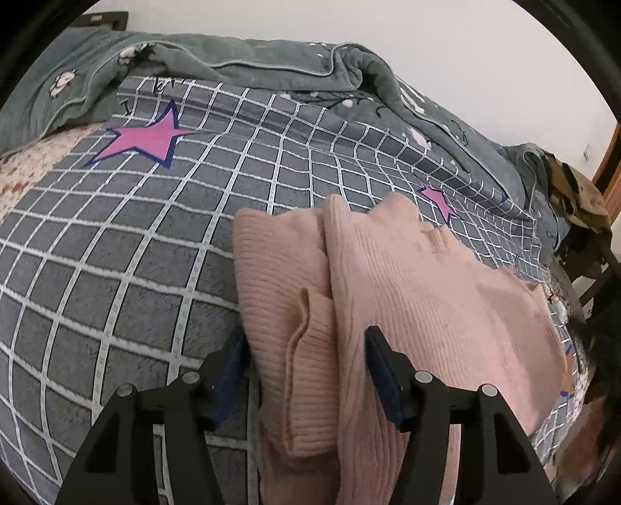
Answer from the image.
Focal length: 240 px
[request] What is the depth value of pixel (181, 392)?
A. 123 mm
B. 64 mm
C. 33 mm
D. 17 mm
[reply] B
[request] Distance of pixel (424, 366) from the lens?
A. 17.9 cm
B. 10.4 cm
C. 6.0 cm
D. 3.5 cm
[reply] B
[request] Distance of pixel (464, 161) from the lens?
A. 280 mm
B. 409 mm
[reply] B
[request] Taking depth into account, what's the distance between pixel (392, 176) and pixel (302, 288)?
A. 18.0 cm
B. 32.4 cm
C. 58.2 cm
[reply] B
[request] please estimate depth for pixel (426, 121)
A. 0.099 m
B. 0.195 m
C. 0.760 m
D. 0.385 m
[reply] D
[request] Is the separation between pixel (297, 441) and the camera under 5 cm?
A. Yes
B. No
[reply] B
